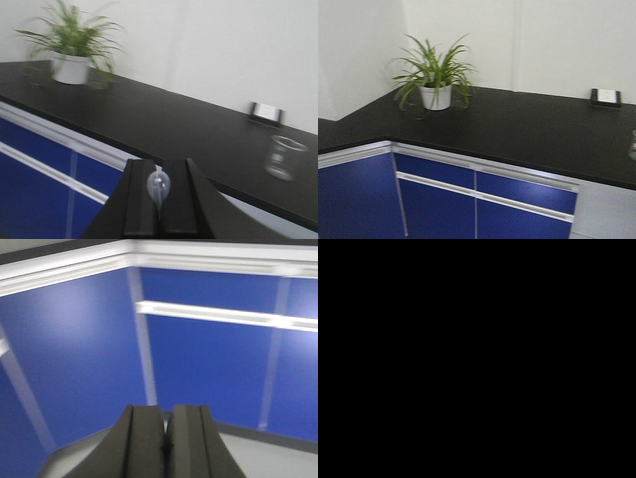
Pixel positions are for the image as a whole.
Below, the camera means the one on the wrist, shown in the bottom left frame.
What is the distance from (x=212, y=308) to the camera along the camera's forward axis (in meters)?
0.84

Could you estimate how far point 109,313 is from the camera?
2.923 feet

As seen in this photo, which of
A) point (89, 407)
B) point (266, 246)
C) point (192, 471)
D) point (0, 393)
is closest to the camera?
point (192, 471)

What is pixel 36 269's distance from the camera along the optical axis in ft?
2.39

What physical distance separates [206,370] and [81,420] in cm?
45.2

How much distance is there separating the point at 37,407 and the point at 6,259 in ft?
1.51

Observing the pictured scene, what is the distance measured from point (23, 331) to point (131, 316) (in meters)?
0.29

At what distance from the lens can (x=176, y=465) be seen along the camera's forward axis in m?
0.08

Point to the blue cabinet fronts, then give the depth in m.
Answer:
(214,366), 0.978 m

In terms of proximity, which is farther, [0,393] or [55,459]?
[55,459]

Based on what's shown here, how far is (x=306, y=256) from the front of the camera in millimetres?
676

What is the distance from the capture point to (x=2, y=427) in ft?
2.86

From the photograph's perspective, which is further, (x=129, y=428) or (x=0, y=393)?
(x=0, y=393)

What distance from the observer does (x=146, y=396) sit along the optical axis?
1.16 meters

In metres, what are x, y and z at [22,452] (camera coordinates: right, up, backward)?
(-0.405, -0.279, -0.986)

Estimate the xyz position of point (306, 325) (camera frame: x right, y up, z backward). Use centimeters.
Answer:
(36.8, 8.2, -78.9)

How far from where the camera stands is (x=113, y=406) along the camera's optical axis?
110.7cm

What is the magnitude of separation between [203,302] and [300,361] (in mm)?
310
